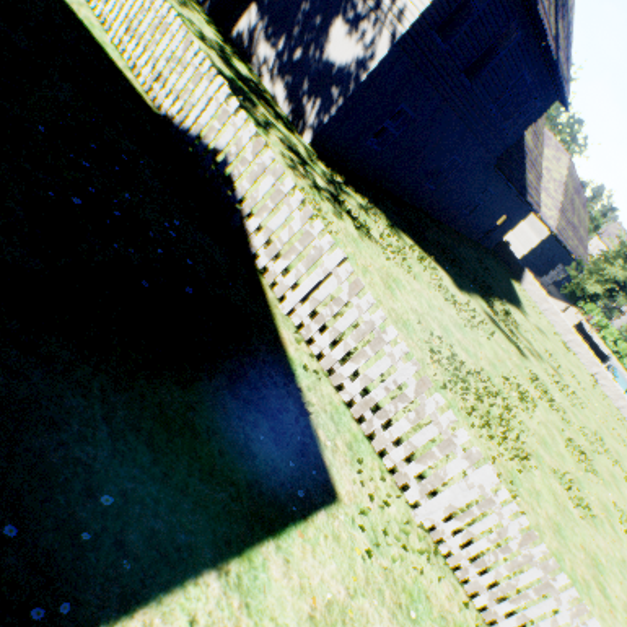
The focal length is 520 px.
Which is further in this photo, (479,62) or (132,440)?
(479,62)

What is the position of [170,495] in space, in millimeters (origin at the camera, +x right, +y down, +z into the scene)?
(-1192, 1552, 4397)

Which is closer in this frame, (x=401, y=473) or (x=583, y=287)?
(x=401, y=473)

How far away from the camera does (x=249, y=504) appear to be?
16.1 feet

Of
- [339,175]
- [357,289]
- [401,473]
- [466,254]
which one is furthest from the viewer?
[466,254]

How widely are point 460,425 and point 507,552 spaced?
4.07 m

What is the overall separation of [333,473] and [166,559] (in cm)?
253

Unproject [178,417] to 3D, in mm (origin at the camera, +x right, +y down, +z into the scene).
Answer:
(-1273, 1022, 5078)

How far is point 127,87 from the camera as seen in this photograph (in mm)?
9446

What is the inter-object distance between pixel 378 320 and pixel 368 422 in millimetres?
1421

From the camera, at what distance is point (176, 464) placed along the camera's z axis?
184 inches

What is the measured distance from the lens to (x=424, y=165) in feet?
65.5

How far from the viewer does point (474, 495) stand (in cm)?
617

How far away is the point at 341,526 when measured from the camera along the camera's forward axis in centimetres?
553

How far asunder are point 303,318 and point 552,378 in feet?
53.1

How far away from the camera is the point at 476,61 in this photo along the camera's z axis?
1724 centimetres

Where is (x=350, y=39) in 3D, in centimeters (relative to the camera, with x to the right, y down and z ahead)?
(110, -727, 1502)

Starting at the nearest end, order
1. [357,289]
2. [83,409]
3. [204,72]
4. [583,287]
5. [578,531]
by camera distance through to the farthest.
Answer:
[83,409]
[357,289]
[204,72]
[578,531]
[583,287]

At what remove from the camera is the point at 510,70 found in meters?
17.9

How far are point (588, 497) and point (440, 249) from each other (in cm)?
1070

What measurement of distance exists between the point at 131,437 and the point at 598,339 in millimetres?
60241

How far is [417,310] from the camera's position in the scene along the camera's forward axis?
509 inches

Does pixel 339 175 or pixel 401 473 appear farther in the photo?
pixel 339 175
